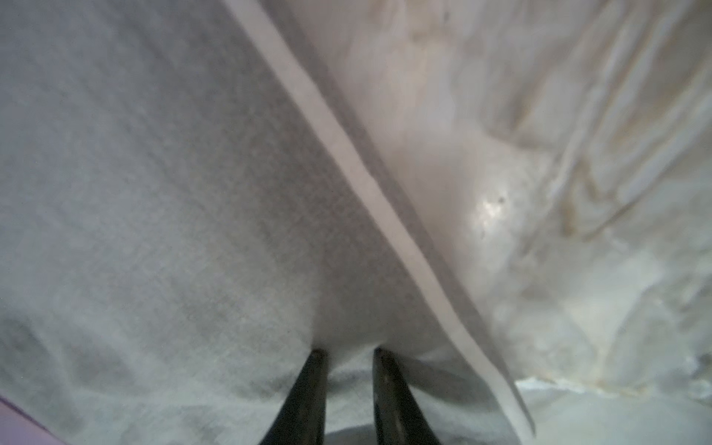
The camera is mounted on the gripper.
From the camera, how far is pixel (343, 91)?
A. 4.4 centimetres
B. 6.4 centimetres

B.

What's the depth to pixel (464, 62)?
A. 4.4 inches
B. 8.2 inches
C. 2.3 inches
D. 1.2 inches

C.

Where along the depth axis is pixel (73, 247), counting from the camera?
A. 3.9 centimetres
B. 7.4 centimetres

B.

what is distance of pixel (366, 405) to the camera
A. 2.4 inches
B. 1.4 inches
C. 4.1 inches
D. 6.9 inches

C.

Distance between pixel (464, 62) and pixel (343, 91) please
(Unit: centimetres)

2.9 centimetres.

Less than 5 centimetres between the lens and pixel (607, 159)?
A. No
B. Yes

A.

